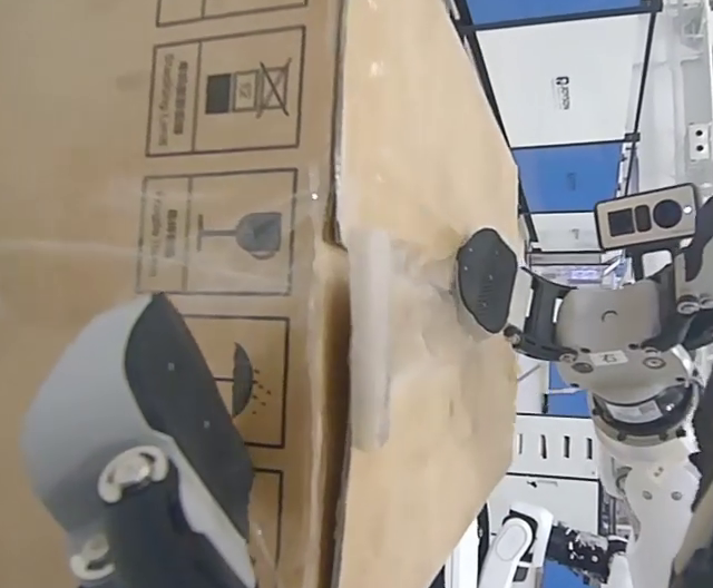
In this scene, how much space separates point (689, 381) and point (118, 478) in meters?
0.284

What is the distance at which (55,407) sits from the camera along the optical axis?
9.3 centimetres

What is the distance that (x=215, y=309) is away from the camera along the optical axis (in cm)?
15.0

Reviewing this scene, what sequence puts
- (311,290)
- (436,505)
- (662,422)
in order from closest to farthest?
(311,290)
(436,505)
(662,422)

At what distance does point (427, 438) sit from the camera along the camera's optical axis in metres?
0.201

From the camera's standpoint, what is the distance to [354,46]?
149 millimetres

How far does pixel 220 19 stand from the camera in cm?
15.8

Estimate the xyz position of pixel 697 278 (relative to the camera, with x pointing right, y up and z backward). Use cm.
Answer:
(15.3, 0.7, -21.7)

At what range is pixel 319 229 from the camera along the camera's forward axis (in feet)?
0.460

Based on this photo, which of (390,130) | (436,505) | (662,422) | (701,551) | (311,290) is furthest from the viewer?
(662,422)

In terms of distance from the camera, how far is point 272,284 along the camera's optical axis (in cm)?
14.3

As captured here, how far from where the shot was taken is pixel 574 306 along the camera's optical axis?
0.279 metres

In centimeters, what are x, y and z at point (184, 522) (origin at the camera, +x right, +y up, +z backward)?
(-2.5, -3.3, -8.1)

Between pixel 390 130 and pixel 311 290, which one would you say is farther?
pixel 390 130

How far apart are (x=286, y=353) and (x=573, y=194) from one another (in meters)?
4.992

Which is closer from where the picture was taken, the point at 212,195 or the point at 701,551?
the point at 701,551

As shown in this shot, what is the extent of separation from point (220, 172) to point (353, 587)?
0.120m

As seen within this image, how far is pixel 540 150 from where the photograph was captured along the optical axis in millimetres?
4043

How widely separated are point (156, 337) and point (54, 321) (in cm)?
8.5

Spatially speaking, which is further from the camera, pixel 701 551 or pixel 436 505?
pixel 436 505

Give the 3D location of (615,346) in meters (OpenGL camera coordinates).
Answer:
(0.133, -0.027, -0.257)

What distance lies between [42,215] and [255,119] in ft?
0.249

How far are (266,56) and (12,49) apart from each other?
0.311 ft
